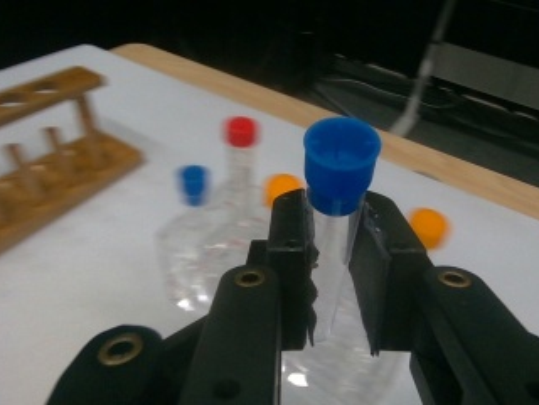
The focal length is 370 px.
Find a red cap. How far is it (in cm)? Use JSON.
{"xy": [241, 125], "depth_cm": 22.0}
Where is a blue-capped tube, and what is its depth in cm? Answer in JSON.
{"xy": [342, 144], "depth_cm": 6.6}
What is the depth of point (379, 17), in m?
2.009
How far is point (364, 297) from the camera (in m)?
0.086
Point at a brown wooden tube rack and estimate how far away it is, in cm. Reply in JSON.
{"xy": [12, 203], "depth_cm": 29.9}
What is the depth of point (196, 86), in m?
0.512
